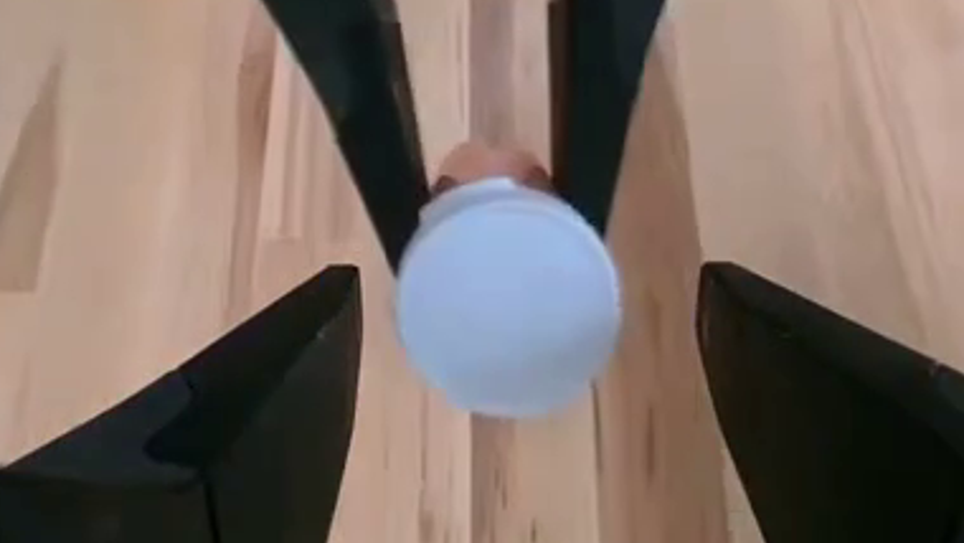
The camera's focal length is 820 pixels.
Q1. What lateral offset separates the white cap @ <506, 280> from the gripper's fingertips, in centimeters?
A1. left 0.5 centimeters

